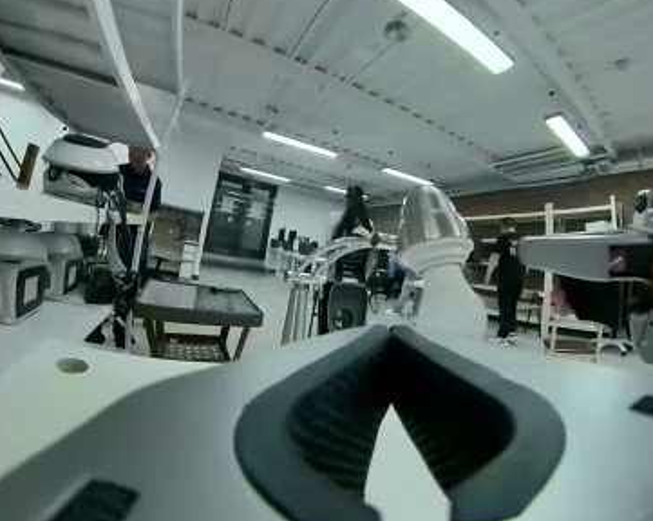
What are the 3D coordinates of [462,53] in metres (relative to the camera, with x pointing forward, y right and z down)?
(1.741, 1.167, -1.807)

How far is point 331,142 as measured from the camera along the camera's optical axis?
4.50 meters

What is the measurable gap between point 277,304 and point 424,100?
3517 millimetres

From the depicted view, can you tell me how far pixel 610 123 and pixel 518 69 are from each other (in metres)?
1.81

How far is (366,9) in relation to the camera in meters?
1.52

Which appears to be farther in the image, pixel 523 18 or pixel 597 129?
pixel 597 129

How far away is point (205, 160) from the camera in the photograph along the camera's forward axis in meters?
4.76

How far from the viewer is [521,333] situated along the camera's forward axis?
11.132 ft

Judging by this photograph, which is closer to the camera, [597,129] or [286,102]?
[597,129]

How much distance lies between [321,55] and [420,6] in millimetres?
1415

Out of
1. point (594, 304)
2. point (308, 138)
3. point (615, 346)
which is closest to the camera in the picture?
point (594, 304)

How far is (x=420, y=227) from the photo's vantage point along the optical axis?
0.19 meters

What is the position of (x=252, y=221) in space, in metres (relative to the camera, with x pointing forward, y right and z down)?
(5.638, -1.532, -0.759)

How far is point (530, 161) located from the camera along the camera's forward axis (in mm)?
3329

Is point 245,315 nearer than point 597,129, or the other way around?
point 245,315

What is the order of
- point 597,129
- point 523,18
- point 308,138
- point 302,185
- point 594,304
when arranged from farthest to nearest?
point 302,185 → point 308,138 → point 597,129 → point 523,18 → point 594,304

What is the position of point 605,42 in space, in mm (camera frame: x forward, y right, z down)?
(997, 2226, -1635)

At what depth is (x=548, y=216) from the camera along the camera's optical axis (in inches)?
126.54

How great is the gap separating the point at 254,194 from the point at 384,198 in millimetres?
2650

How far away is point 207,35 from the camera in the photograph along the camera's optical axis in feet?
6.53

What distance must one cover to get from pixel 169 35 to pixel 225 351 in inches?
66.43

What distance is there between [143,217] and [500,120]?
12.493 ft

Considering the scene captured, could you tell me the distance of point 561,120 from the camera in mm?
1798
